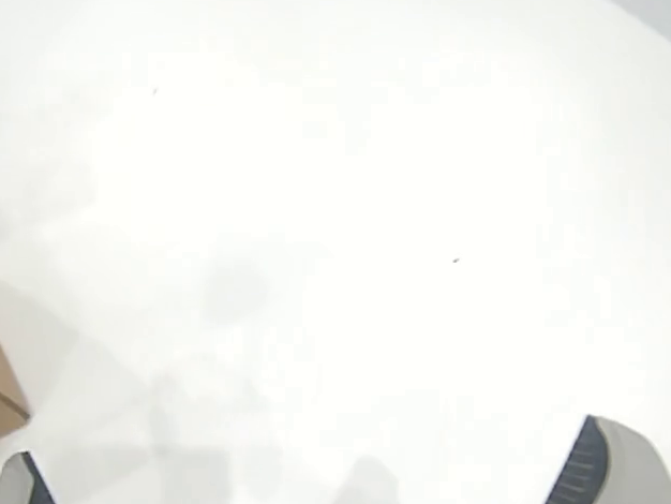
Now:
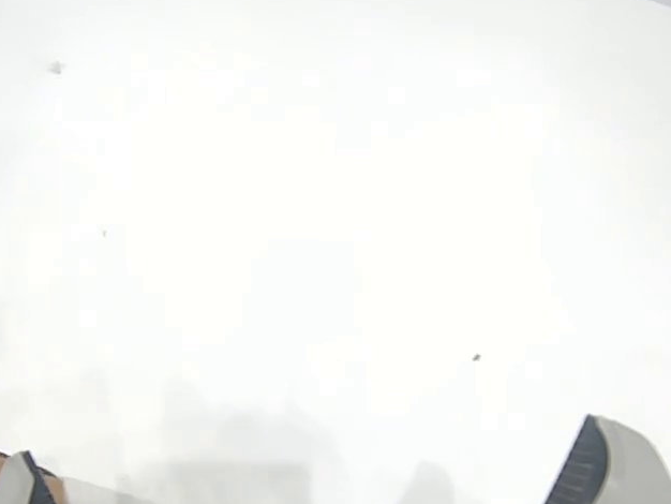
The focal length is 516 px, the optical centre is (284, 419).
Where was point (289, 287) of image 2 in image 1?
[311, 174]
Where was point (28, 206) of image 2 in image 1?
[88, 53]
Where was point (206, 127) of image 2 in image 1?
[258, 26]
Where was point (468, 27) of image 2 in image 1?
[489, 3]
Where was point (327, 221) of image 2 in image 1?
[350, 128]
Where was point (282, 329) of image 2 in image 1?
[300, 206]
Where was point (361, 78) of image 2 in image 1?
[395, 21]
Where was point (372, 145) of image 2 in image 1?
[396, 76]
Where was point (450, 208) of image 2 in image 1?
[452, 142]
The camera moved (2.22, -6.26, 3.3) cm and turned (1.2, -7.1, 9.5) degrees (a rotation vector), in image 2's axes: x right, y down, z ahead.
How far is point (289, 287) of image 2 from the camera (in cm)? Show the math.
Match in image 1: (311, 174)
Lens distortion: small
Corrected for the turn = (311, 174) rotated by (-1.2, 7.1, -9.5) degrees = (335, 179)
Disparity in y = 179 - 287 = -108 px
Pixels from centre = 179 - 419 = -240 px
Depth = (focal length * move down - pixels from centre * move ahead) / disparity = (516 * (-6.26) - (-240) * 3.3) / (-108) = (-3230.16 - (-792)) / (-108) = -2438.16 / (-108) = 22.6 cm
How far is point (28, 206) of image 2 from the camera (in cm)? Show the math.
Match in image 1: (88, 53)
Lens distortion: too large to triangulate
Estimated depth ≈ 22.9 cm
